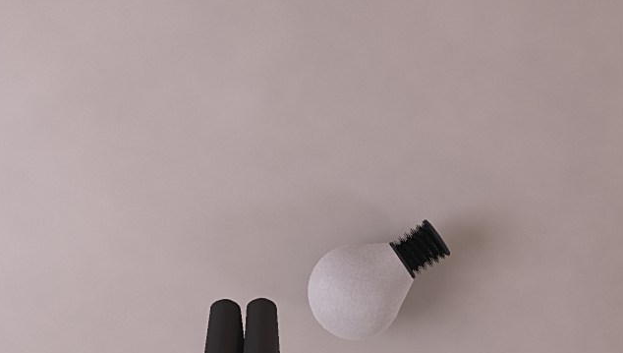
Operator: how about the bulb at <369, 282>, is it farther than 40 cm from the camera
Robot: no
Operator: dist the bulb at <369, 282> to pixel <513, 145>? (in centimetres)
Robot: Estimated: 8.5 cm.
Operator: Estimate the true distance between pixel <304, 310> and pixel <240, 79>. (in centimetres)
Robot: Roughly 10.0 cm.
